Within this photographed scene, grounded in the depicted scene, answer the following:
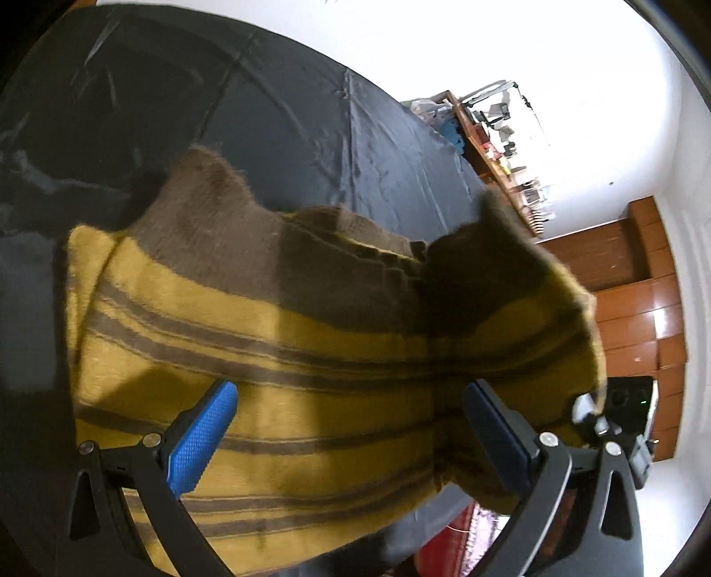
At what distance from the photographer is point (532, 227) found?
2.079m

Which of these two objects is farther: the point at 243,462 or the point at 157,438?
the point at 243,462

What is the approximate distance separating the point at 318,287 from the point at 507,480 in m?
0.163

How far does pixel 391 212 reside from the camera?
0.289 metres

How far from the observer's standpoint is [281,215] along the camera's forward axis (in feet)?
0.610

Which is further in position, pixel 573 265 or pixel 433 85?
pixel 573 265

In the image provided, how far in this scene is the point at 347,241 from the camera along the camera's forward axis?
0.717 ft

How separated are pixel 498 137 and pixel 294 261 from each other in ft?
6.766

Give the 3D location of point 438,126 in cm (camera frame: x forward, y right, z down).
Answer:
(138.9, 54.2, -110.6)

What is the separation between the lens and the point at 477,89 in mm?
1214

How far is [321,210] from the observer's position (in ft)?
0.698

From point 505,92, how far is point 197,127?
6.429ft

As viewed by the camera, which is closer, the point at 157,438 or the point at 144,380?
the point at 157,438

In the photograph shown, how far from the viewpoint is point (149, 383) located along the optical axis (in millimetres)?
104

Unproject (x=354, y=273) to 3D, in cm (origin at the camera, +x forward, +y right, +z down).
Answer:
(21.4, 0.2, -2.3)

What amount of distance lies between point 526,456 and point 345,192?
24.6cm

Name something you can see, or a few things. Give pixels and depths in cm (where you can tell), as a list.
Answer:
- cluttered wooden shelf [498,147]: 140.5 cm
- dark grey sheet [276,116]
- wooden cabinet [636,302]

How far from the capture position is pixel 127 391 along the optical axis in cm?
9.4
